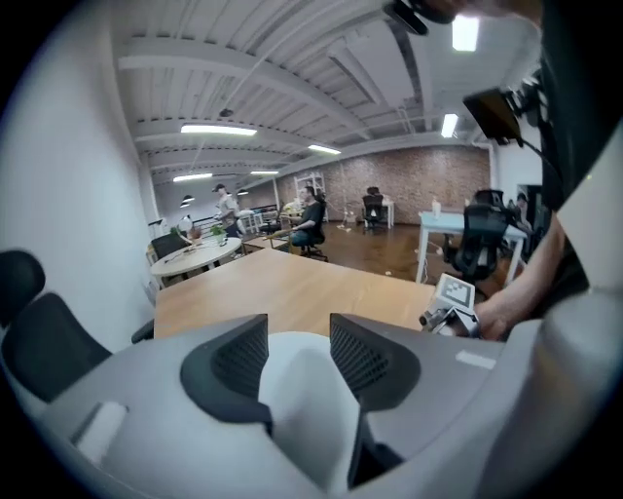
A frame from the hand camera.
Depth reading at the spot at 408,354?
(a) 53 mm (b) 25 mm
(a) 53 mm

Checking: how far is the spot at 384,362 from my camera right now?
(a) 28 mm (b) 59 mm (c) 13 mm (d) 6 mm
(b) 59 mm

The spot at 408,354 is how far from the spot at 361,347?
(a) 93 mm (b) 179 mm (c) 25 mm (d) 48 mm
(c) 25 mm

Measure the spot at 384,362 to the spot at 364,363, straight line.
13 mm

